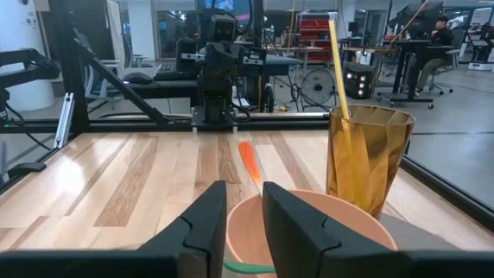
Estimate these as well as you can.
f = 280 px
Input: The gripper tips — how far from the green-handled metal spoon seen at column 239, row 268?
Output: 13.5 cm.
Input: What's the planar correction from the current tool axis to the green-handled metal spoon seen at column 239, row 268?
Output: 0.6 cm to the right; 11.2 cm down.
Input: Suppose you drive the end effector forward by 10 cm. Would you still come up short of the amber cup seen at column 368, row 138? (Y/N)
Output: Y.
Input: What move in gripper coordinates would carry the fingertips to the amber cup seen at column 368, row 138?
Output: 14.6 cm to the right; 4.0 cm down; 18.1 cm forward.
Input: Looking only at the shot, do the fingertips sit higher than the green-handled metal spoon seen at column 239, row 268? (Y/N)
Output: Y.
